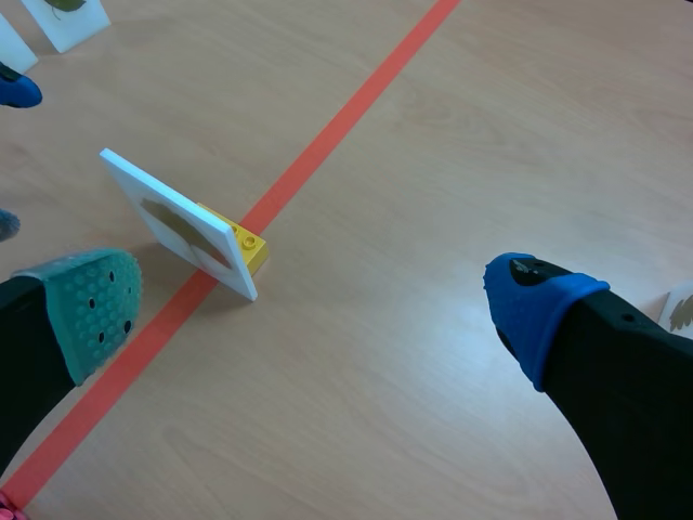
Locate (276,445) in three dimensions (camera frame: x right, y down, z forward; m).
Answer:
(-0.049, 0.120, 0.270)

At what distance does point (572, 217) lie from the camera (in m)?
0.343

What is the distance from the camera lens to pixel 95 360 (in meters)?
0.092

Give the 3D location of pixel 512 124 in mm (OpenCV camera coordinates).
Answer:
(146, -122, 385)

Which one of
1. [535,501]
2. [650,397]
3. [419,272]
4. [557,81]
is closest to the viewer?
[650,397]

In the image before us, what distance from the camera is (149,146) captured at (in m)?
0.372

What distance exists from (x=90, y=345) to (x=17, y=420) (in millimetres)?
18

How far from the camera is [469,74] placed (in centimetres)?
41.2

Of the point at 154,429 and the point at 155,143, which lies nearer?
the point at 154,429

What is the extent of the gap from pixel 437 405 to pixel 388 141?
22.4cm

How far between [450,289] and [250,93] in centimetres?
26.1

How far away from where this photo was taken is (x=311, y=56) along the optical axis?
1.383ft

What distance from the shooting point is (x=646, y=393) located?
0.064 metres

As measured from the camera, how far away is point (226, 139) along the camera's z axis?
0.376 metres

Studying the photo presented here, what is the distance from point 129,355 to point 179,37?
0.329m

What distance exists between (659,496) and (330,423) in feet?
0.762

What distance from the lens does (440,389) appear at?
28.5 centimetres

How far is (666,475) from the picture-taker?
6.2 cm

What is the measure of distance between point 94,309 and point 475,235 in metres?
0.290

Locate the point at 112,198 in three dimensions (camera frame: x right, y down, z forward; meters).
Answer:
(-0.200, -0.049, 0.349)

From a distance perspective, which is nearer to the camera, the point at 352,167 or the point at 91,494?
the point at 91,494

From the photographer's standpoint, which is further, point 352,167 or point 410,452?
point 352,167

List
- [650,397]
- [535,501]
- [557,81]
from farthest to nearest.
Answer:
[557,81] → [535,501] → [650,397]
